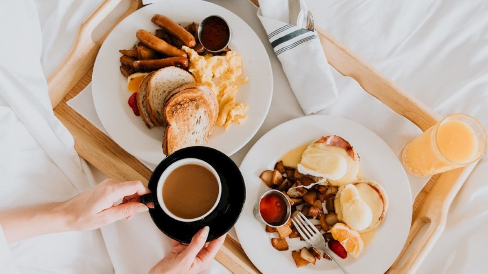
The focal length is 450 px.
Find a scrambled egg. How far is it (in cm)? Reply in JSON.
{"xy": [220, 82], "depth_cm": 76.8}
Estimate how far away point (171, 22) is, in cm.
75.9
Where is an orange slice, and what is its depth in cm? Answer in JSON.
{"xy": [348, 239], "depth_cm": 70.3}
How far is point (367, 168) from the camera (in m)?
0.74
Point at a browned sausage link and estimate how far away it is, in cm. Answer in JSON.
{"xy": [159, 63], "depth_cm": 74.0}
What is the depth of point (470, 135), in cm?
70.5
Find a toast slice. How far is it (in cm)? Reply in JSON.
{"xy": [188, 117], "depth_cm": 70.5}
